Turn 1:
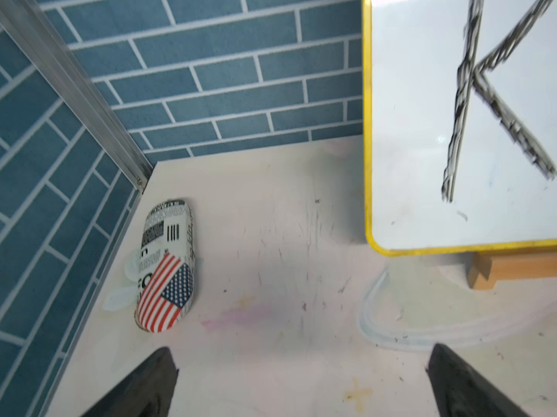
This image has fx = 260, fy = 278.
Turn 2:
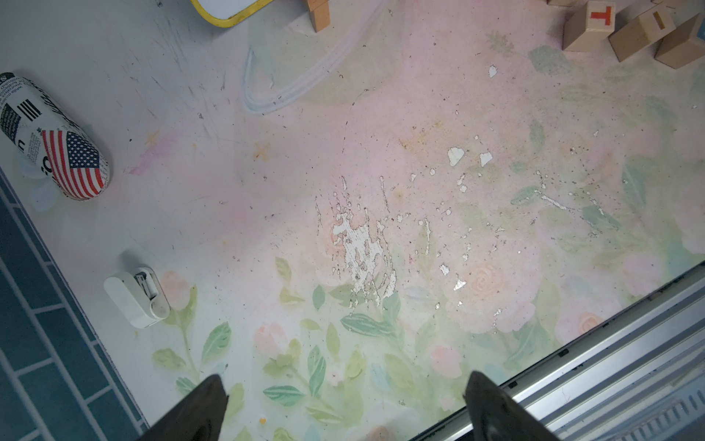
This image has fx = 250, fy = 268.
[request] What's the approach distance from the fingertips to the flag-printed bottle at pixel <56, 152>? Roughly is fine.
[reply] Around 0.22 m
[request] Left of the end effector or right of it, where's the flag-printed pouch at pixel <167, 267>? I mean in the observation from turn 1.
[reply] Left
